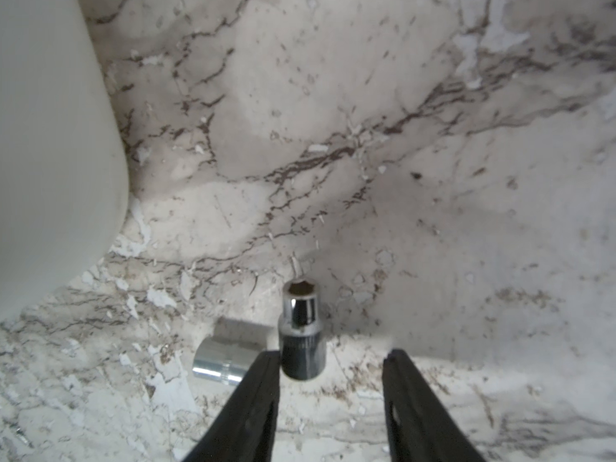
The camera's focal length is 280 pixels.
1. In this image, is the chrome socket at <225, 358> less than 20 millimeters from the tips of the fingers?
No.
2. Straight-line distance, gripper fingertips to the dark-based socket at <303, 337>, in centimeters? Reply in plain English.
The dark-based socket at <303, 337> is located 1.3 centimeters from the end effector's fingertips.
